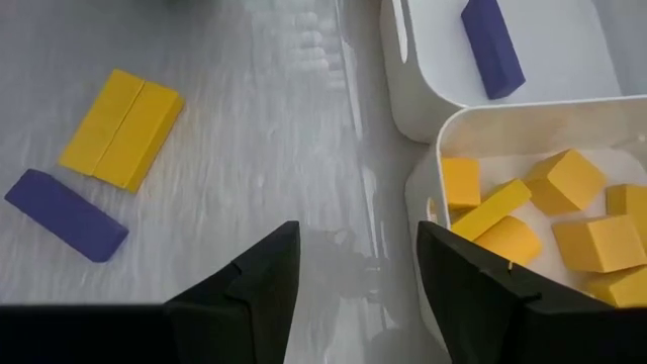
how far is the purple bar block located at <66, 214> in front of gripper along the direction its pointing
Measure in mm. Reply in plain English.
96 mm more.

how far is the yellow cube blocks located at <598, 246> in front of gripper along the direction its pointing
Measure in mm. Reply in plain English.
74 mm more.

quick check: the yellow cube blocks located at <598, 246> left or right of the tool tip
Reply in plain English.
The yellow cube blocks located at <598, 246>? right.

is the purple bar block located at <66, 214> on the gripper's right side
Yes or no?
No

